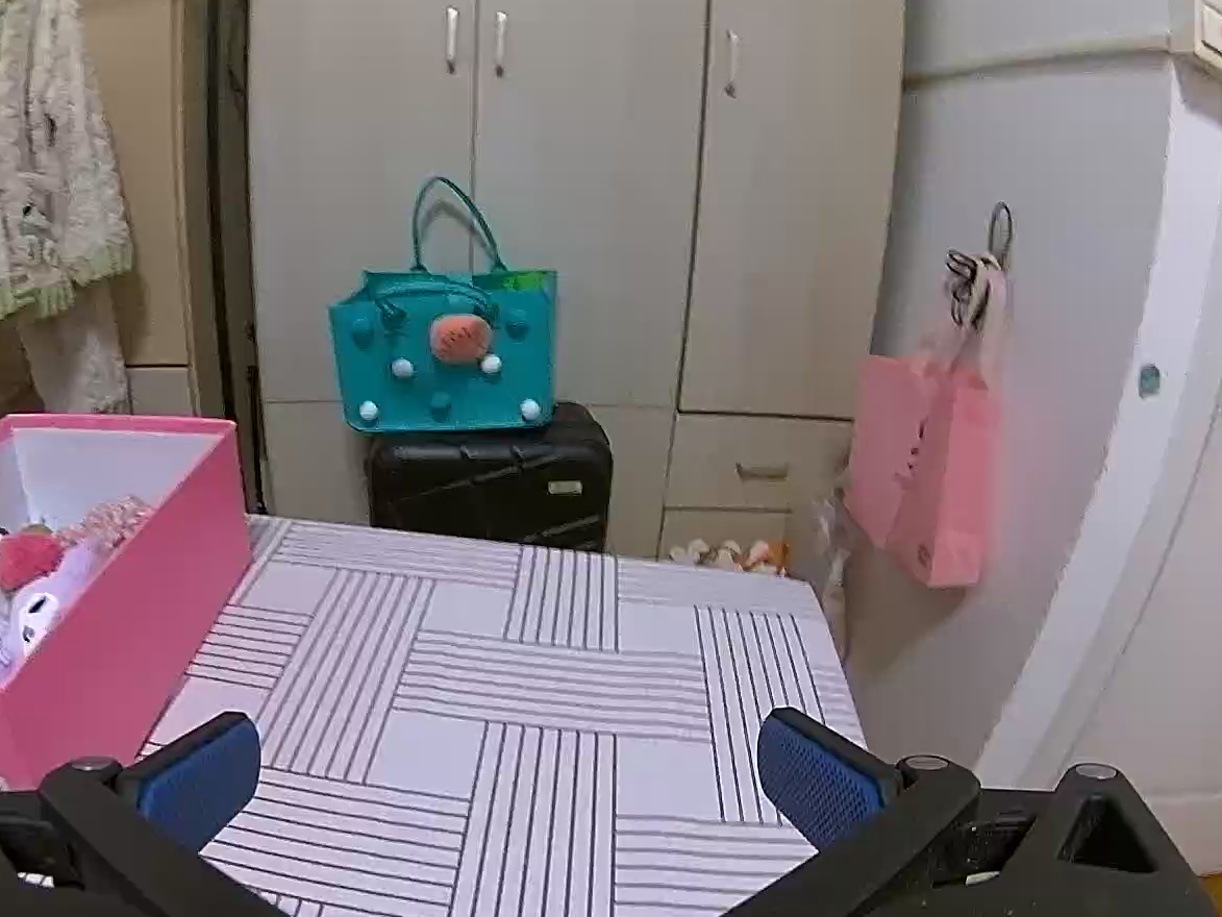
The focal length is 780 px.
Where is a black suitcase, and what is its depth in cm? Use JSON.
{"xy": [538, 486], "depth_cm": 109.8}
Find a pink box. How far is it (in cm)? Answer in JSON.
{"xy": [92, 693], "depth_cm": 32.5}
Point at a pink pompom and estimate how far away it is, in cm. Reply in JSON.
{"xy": [23, 556], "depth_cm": 38.9}
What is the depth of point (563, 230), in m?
1.13
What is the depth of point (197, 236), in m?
1.25
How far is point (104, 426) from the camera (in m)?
0.50
